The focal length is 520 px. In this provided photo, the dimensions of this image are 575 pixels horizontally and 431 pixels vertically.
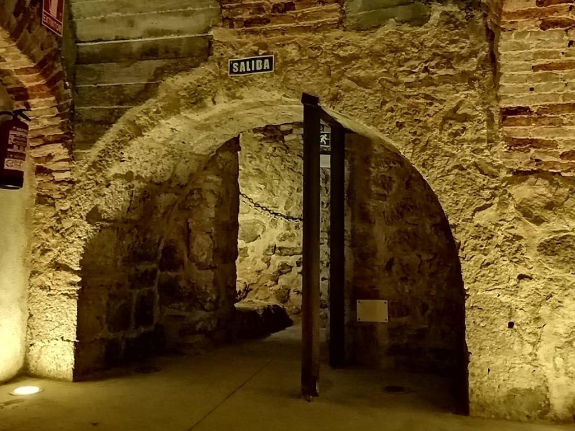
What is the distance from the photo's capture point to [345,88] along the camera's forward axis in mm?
2686

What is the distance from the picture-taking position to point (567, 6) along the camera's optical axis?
86.6 inches

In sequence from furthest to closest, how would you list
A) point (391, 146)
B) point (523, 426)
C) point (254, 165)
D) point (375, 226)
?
point (254, 165) > point (375, 226) > point (391, 146) > point (523, 426)

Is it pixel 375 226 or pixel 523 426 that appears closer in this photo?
pixel 523 426

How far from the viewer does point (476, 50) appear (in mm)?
2504

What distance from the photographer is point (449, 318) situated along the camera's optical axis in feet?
11.0

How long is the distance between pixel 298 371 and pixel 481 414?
1272 millimetres

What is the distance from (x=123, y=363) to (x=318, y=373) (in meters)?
1.38

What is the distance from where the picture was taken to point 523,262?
2.40m

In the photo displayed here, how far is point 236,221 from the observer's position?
4353 millimetres

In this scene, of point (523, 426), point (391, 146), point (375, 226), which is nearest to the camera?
point (523, 426)

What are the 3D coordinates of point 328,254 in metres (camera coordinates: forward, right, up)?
(5.43, 0.43, -0.41)

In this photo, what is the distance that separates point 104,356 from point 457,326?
2.24m

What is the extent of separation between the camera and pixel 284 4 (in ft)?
9.10

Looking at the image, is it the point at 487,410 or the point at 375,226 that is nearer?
the point at 487,410

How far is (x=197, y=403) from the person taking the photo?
271 centimetres

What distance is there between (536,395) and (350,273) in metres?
1.43

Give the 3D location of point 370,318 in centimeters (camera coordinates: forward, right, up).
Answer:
(346, 55, -69)

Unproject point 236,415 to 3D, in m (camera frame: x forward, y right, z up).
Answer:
(2.52, -0.25, -0.96)

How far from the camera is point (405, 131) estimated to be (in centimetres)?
260

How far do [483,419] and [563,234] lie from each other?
0.93 m

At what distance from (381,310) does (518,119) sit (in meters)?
1.56

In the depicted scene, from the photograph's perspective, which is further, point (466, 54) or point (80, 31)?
point (80, 31)
